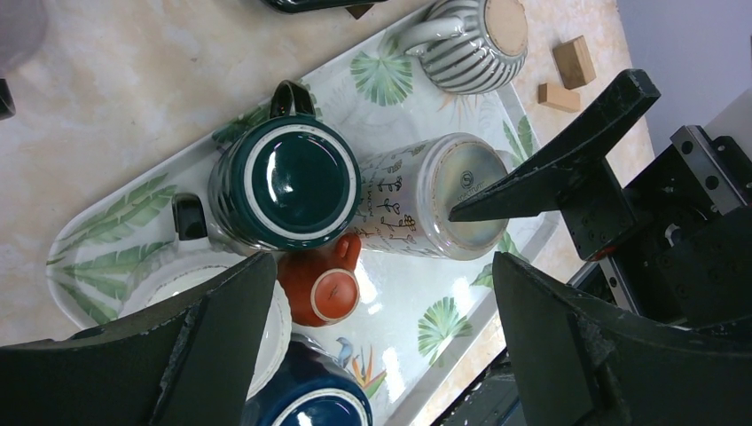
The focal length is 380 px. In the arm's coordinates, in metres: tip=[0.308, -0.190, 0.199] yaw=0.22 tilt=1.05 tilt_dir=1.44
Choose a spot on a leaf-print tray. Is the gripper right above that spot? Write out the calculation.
Leaf-print tray: at (400, 343)
Spot straight below the gripper: (299, 256)
Offset right in the image ≈ 0.132 m
Offset up in the image ≈ -0.088 m
Image right, in the arm's axes = (cos(yaw), sin(yaw)) = (cos(0.22), sin(0.22)) = (0.976, 0.218)
Image up, in the arm's axes = (-sin(yaw), cos(yaw)) = (-0.218, 0.976)
Move = offset right × image right + offset up × image up = 0.132 × (0.976, 0.218) + (-0.088) × (-0.218, 0.976) = (0.148, -0.057) m
Goal = tip + move = (0.308, -0.190) + (0.148, -0.057) = (0.456, -0.247) m
Distance to move = √(0.148² + (-0.057)²) = 0.159 m
Lined up (within 0.02 m)? 0.159 ≥ 0.02, so no
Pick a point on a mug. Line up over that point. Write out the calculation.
Mug: at (468, 42)
Spot straight below the gripper: (299, 256)
Offset right in the image ≈ 0.152 m
Offset up in the image ≈ 0.182 m
Image right, in the arm's axes = (cos(yaw), sin(yaw)) = (cos(0.22), sin(0.22)) = (0.976, 0.218)
Image up, in the arm's axes = (-sin(yaw), cos(yaw)) = (-0.218, 0.976)
Move = offset right × image right + offset up × image up = 0.152 × (0.976, 0.218) + 0.182 × (-0.218, 0.976) = (0.109, 0.211) m
Goal = tip + move = (0.308, -0.190) + (0.109, 0.211) = (0.417, 0.021) m
Distance to move = √(0.109² + 0.211²) = 0.237 m
Lined up before moving (within 0.02 m)? 0.237 ≥ 0.02, so no
